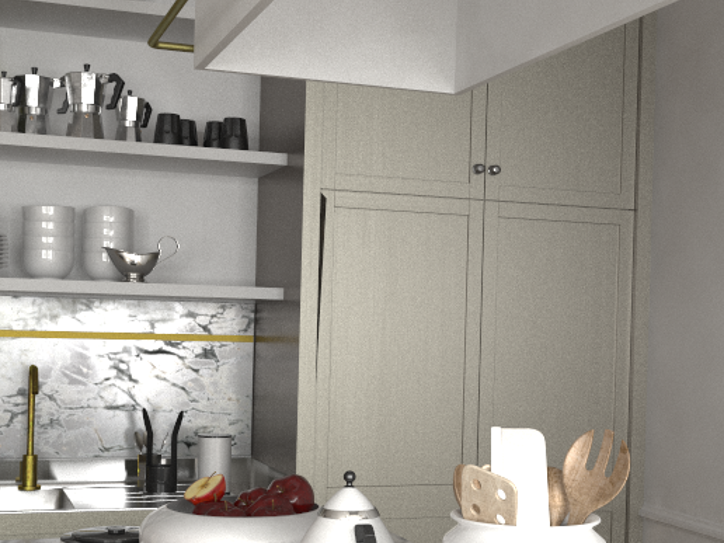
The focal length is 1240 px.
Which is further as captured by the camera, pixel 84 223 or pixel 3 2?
pixel 84 223

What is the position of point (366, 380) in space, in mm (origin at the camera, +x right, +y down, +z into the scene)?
(14, 297, 3364)

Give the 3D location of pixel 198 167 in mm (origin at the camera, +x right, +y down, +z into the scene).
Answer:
(-463, -294, 3602)

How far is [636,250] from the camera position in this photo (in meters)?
3.60

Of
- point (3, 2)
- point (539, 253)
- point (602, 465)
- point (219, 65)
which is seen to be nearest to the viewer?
point (602, 465)

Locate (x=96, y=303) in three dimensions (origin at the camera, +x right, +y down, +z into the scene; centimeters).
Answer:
(-76, 10, 364)

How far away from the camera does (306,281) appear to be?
3.29 meters

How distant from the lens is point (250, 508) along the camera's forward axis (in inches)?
65.6

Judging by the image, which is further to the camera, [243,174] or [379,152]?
[243,174]

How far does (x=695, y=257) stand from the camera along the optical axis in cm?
338

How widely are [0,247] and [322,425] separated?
37.6 inches

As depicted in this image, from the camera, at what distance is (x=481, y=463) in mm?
3448

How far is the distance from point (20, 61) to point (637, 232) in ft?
5.99

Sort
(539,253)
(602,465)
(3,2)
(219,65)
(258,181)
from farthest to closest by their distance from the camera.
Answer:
(258,181) > (539,253) > (3,2) > (219,65) > (602,465)

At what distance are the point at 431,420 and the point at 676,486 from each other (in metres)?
0.71

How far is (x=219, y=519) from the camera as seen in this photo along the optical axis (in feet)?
5.20

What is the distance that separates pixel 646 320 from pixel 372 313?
2.73 ft

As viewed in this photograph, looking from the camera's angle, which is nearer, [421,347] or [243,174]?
[421,347]

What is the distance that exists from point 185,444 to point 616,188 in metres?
1.47

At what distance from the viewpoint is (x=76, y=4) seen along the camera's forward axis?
3.32 meters

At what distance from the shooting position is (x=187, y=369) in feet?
12.2

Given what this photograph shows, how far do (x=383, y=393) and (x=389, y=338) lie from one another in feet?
0.49

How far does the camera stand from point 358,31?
1.85 metres
